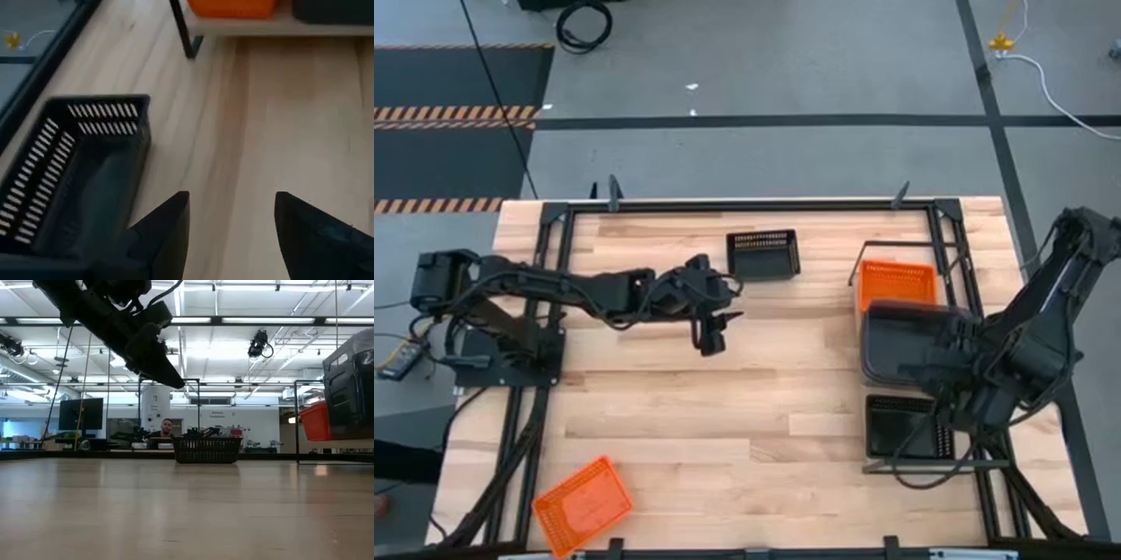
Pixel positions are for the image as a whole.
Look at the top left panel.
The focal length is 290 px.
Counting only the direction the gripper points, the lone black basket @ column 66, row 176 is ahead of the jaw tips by 179 mm.
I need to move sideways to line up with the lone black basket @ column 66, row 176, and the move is 161 mm to the left.
